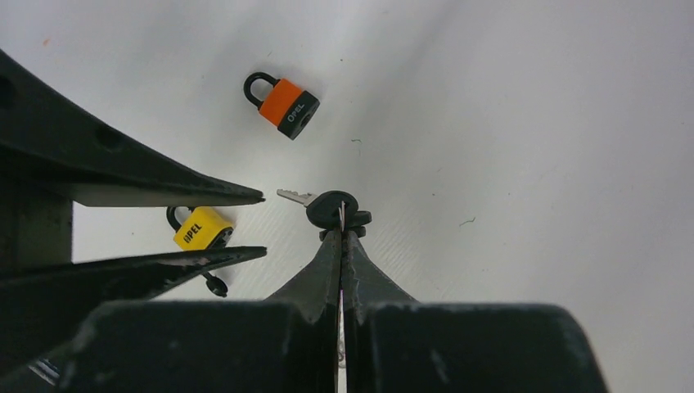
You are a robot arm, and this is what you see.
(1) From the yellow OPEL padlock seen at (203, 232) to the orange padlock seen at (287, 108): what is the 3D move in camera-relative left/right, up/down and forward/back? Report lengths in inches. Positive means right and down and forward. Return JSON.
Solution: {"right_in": 3.1, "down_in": -4.6, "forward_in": 0.0}
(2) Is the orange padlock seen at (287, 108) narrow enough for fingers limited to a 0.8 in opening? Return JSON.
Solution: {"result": false}
